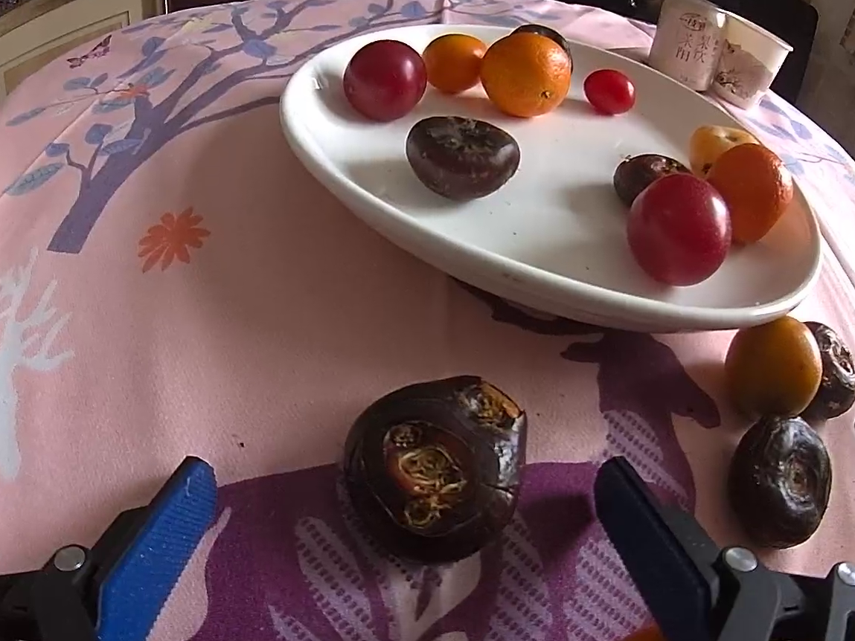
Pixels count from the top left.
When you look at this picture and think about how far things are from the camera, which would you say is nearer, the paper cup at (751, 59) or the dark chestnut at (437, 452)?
Should be the dark chestnut.

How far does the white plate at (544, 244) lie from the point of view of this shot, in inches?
Approximately 6.1 inches.

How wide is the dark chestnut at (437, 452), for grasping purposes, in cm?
Around 4.0 centimetres, I'd say.

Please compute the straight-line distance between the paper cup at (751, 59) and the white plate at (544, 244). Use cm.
Somewhere around 35.4 centimetres.

